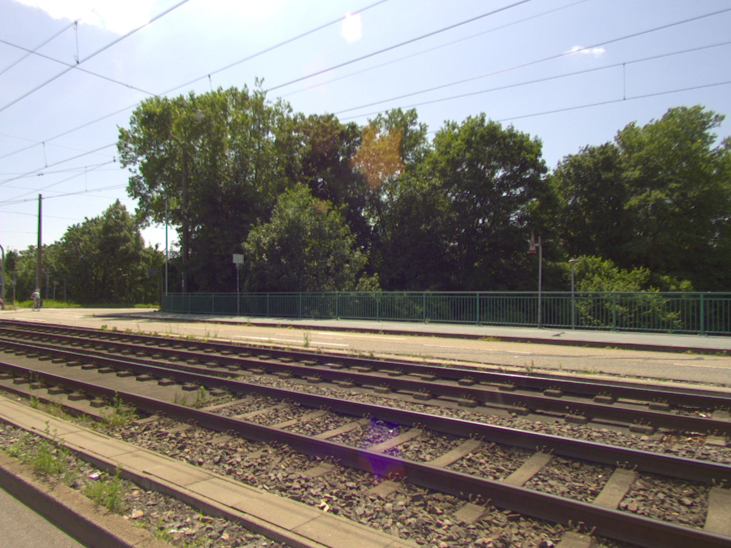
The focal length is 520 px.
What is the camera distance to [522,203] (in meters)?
43.6

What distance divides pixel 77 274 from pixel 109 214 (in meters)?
9.24

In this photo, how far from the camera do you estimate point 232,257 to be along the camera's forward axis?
111 feet

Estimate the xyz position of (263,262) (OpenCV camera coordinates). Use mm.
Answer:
(-5997, -664, 29734)

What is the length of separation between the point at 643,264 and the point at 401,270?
23.4 metres

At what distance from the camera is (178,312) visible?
3312 cm

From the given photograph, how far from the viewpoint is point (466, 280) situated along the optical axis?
1523 inches

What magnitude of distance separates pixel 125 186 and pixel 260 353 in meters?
34.0

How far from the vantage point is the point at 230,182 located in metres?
35.9

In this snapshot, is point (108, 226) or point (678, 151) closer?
point (678, 151)

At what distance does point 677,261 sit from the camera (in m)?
44.3

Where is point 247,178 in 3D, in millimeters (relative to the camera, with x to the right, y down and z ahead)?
(-9213, -7230, 39631)

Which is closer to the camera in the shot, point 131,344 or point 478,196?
point 131,344

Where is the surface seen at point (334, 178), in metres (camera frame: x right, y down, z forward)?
(-2.87, -8.21, 45.80)

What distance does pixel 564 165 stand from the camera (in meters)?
51.0

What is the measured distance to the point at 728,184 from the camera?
2017 inches

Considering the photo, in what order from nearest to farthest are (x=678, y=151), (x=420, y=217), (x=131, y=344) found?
(x=131, y=344)
(x=420, y=217)
(x=678, y=151)

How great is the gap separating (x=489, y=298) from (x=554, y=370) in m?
29.1

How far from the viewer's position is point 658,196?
43714mm

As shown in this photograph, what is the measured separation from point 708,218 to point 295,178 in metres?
33.6

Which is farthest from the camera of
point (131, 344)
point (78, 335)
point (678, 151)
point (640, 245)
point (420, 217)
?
point (678, 151)

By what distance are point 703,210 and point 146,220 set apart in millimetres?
45710

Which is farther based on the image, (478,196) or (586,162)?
(586,162)
